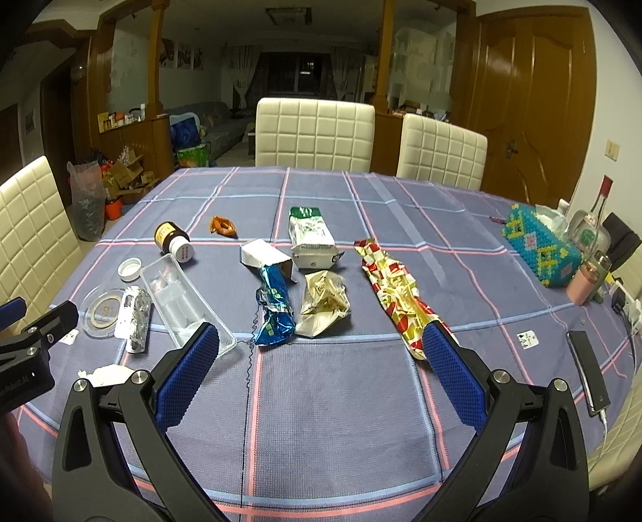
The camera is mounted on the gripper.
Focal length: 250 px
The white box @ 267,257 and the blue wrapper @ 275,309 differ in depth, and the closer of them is the blue wrapper.
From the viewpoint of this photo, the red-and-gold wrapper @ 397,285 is 306 millimetres away.
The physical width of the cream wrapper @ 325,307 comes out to 54 millimetres.
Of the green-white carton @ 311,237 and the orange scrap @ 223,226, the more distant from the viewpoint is the orange scrap.
